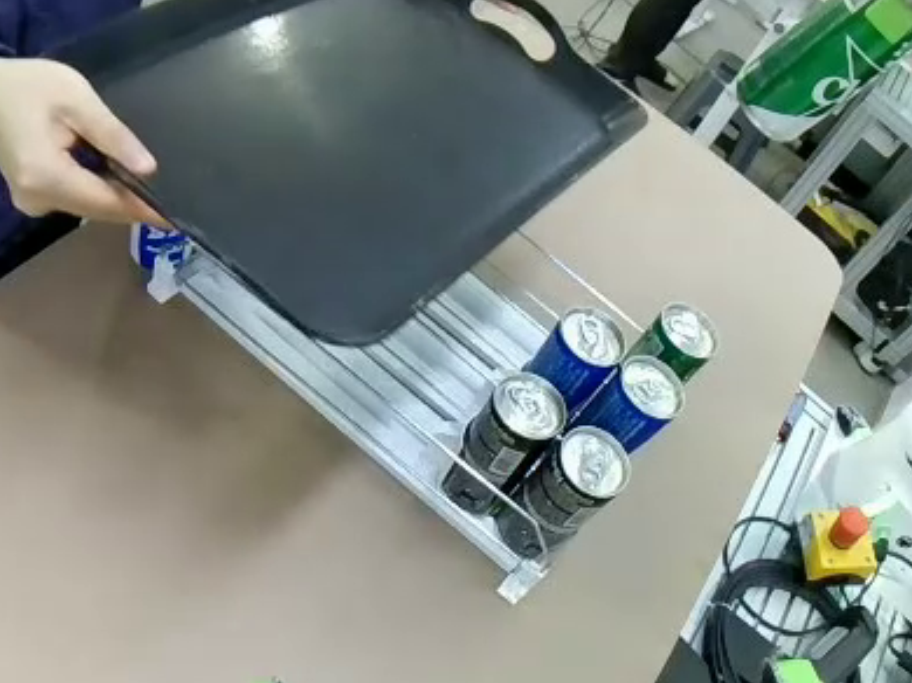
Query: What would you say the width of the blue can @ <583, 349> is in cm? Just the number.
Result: 6.5
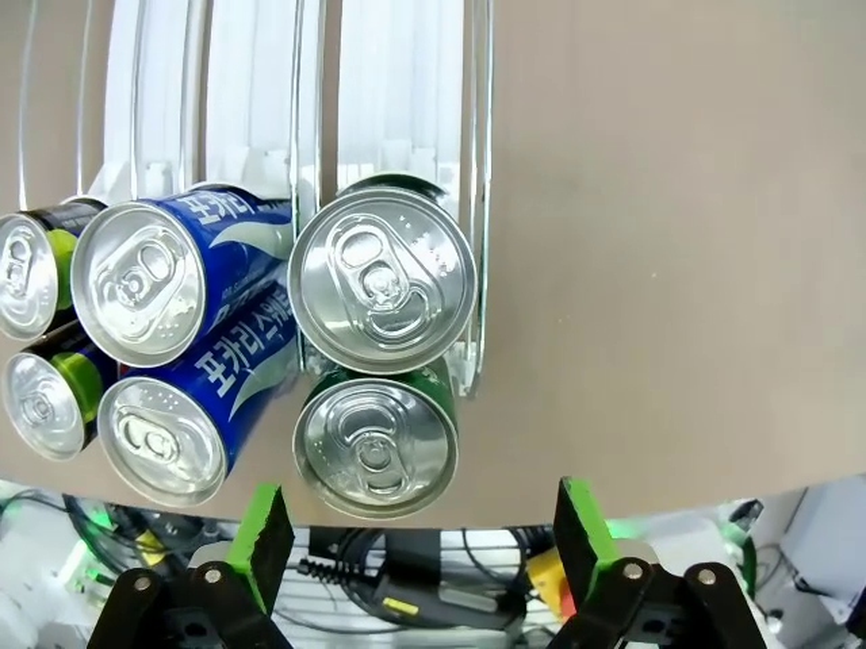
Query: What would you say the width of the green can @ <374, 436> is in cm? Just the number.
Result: 5.0
